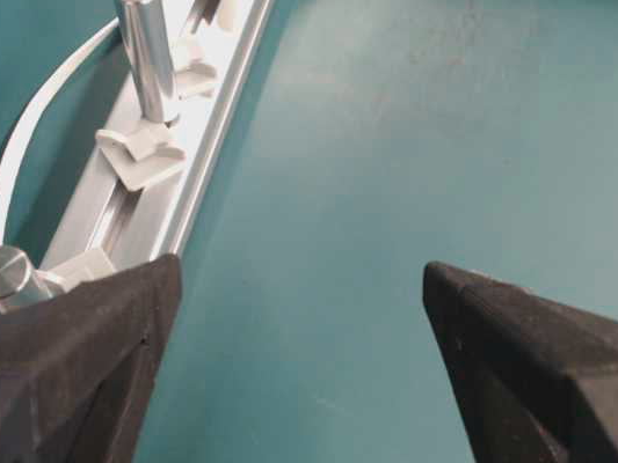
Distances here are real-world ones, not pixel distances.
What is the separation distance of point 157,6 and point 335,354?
0.109 m

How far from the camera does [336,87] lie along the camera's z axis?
0.261 meters

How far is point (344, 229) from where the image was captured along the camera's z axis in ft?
0.774

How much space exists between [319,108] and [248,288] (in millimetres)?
72

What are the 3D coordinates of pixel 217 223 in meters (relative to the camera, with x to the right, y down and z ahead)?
(-0.029, -0.002, 0.234)

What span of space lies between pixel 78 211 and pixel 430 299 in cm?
10.2

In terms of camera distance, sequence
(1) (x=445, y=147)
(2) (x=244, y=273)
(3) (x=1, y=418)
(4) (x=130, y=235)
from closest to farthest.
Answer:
1. (3) (x=1, y=418)
2. (4) (x=130, y=235)
3. (2) (x=244, y=273)
4. (1) (x=445, y=147)

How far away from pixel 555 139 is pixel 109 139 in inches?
5.94

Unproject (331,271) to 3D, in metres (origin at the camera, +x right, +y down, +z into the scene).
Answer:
(0.007, 0.012, 0.229)

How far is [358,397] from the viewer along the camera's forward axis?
0.211 m

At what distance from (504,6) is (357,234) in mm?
115

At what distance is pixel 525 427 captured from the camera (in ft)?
0.373

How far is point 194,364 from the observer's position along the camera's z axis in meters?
0.212

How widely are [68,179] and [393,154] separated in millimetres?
107

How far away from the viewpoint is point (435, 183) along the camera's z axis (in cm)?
24.6

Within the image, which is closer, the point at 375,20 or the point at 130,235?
the point at 130,235

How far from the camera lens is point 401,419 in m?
0.209

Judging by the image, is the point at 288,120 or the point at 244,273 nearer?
the point at 244,273

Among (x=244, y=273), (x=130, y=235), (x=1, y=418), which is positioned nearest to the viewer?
(x=1, y=418)

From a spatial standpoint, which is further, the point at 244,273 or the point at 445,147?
the point at 445,147

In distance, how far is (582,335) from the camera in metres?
0.096

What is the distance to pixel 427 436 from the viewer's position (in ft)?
0.681

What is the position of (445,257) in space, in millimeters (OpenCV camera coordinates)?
(43, 8, 234)
